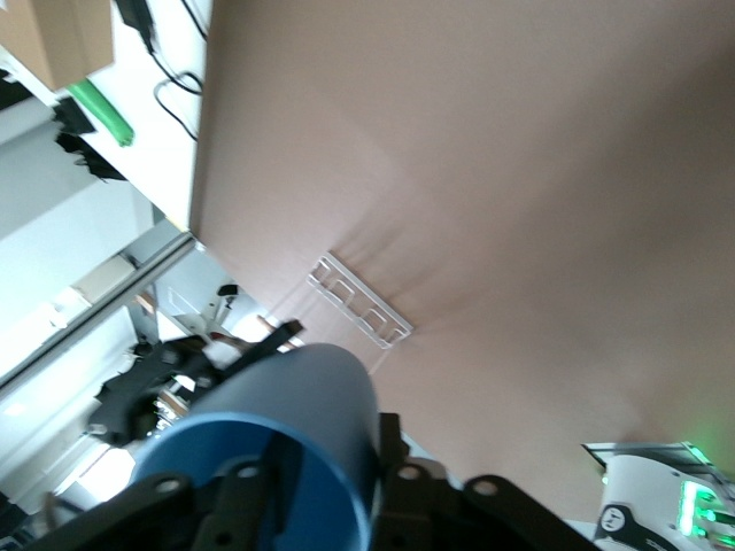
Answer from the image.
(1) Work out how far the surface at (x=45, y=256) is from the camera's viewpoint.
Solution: around 102.9 inches
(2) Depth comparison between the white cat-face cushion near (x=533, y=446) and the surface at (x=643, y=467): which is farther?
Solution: No white cat-face cushion in view, so I can't say.
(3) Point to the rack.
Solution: (x=360, y=302)
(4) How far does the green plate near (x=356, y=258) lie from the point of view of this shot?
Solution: There isn't a green plate in this view.
